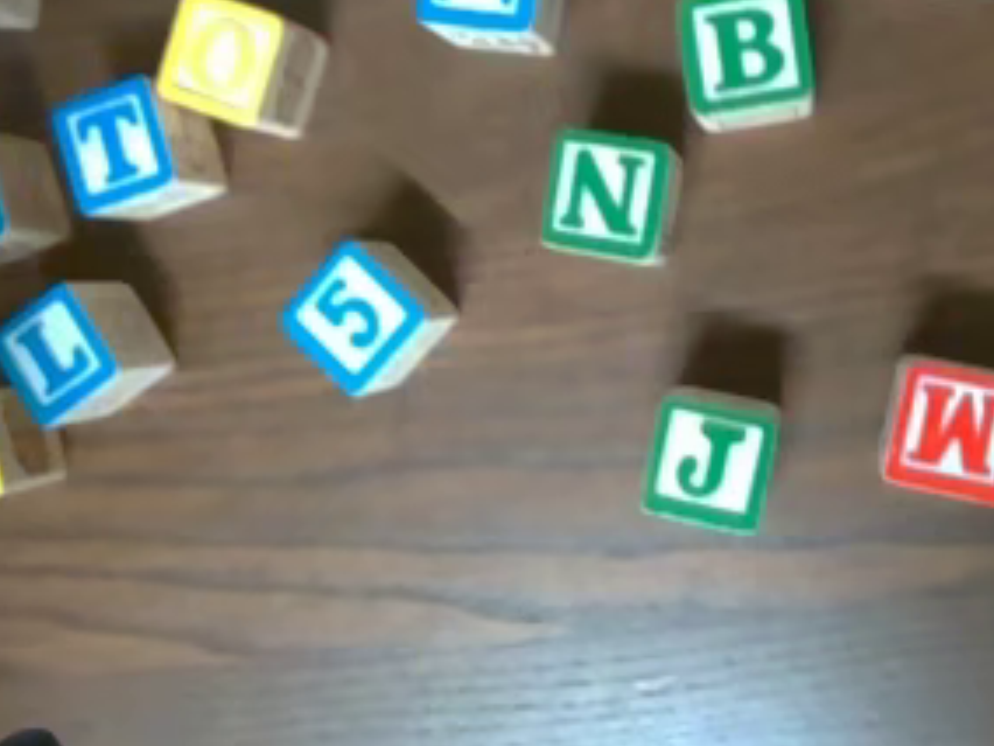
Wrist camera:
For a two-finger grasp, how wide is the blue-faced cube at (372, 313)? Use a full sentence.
The breadth of the blue-faced cube at (372, 313) is about 3.5 centimetres.
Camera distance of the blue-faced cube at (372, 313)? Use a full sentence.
The z-distance from the camera to the blue-faced cube at (372, 313) is 29.5 centimetres.
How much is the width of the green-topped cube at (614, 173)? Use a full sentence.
The breadth of the green-topped cube at (614, 173) is about 3.1 centimetres.
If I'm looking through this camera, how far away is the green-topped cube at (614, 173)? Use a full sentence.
The distance from the camera to the green-topped cube at (614, 173) comes out to 28.1 centimetres.
